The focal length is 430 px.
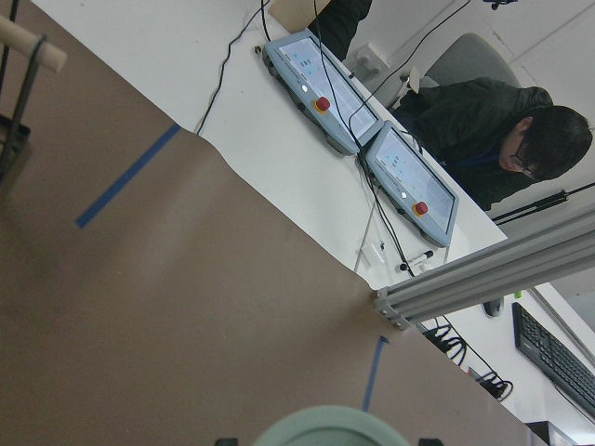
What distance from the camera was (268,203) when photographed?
580mm

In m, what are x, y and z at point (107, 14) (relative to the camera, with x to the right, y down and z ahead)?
(-0.302, -0.335, 0.683)

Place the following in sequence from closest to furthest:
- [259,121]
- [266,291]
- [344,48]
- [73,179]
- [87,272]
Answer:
[87,272], [73,179], [266,291], [259,121], [344,48]

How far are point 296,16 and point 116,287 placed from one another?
0.834 m

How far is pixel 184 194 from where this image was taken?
496mm

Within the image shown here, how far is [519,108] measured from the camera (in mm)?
1477

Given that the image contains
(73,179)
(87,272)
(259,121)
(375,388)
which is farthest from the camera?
(259,121)

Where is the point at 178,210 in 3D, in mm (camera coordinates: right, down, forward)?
(-133, -17, 482)

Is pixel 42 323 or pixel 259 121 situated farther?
pixel 259 121

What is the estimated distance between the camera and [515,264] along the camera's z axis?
49.6cm

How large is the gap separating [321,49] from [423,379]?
77.1 centimetres

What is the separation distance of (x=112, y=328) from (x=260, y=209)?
0.799ft

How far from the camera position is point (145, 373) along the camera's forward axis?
386 millimetres

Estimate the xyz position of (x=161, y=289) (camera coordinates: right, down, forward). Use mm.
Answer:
(-135, 63, 429)

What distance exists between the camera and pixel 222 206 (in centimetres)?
52.5

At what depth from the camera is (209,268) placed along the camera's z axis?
0.476 meters

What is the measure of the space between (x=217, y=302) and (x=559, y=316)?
1.245 metres

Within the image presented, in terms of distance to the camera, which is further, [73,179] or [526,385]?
[526,385]

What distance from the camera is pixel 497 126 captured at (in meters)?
1.511

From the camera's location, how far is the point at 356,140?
3.115ft

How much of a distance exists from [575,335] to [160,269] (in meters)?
1.375

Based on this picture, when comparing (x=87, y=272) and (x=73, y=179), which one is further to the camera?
(x=73, y=179)

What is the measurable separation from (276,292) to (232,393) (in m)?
0.131
